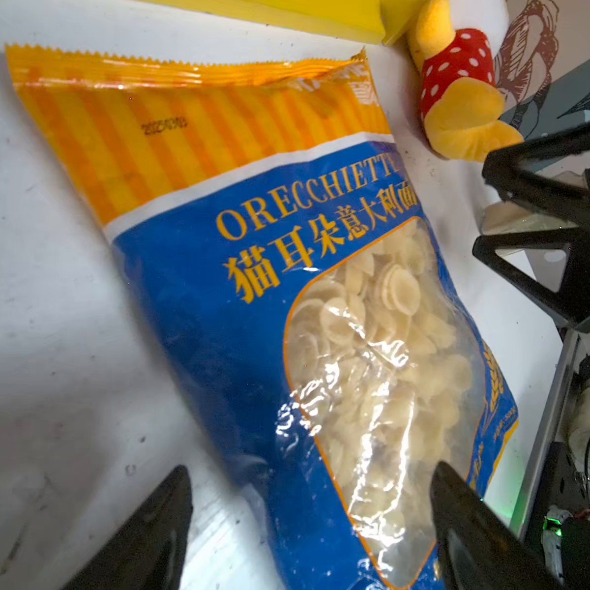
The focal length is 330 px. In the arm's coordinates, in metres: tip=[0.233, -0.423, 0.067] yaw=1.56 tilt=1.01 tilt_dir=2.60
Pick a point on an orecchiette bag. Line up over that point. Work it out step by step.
Orecchiette bag: at (248, 306)
Going straight down, the gripper lands at: (252, 468)
Offset right in the image ~ -0.012 m
Offset up in the image ~ 0.051 m
Image right, in the arm's axes = (cos(yaw), sin(yaw)) = (cos(1.56), sin(1.56)) = (0.011, 1.000)
Image up, in the arm's axes = (-sin(yaw), cos(yaw)) = (-1.000, 0.011)
Move = offset right * image right + offset up * image up = -0.012 * (0.011, 1.000) + 0.051 * (-1.000, 0.011) = (-0.051, -0.011) m
New position = tip + move = (0.233, -0.423) + (-0.051, -0.011) = (0.182, -0.434) m
Distance to move = sqrt((-0.051)**2 + (-0.011)**2) = 0.052 m
Already lined up (within 0.02 m)? 0.052 >= 0.02, so no
